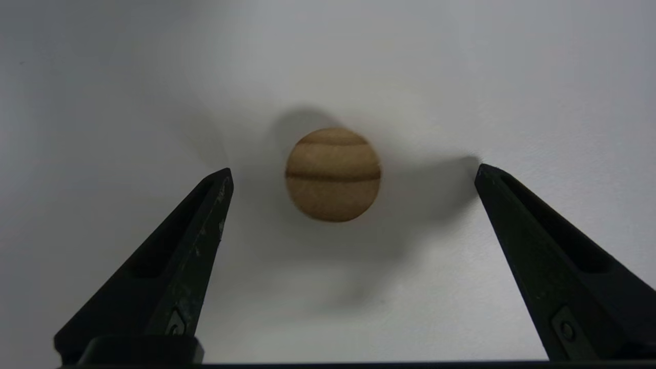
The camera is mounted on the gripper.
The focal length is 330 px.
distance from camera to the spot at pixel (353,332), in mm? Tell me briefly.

The camera is separated from the spot at pixel (353,332) by 144 mm.

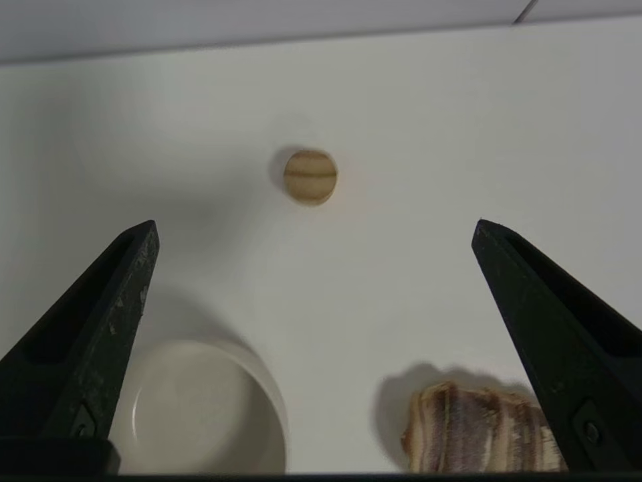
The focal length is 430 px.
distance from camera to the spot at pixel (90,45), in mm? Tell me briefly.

The camera is separated from the spot at pixel (90,45) by 284 mm.

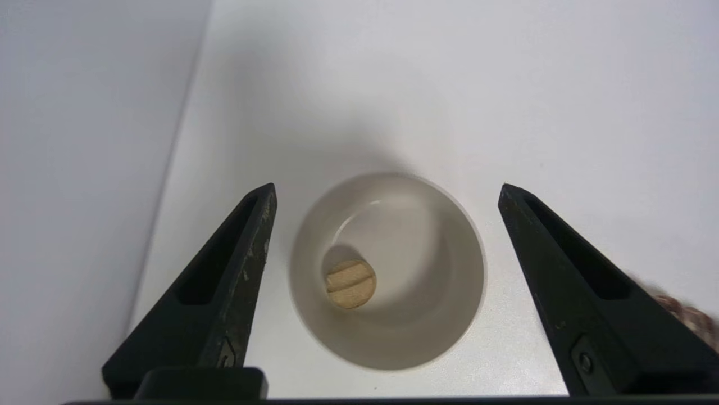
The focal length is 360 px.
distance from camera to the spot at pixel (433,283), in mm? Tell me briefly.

The camera is separated from the spot at pixel (433,283) by 252 mm.

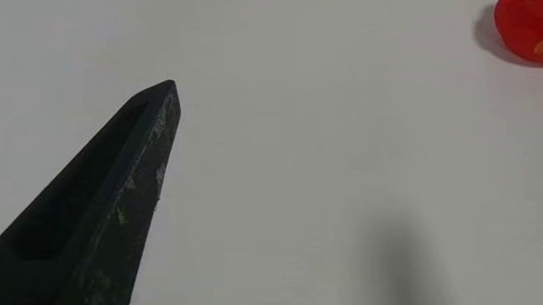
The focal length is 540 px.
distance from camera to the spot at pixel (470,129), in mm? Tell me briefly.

The camera is separated from the spot at pixel (470,129) by 228 mm.

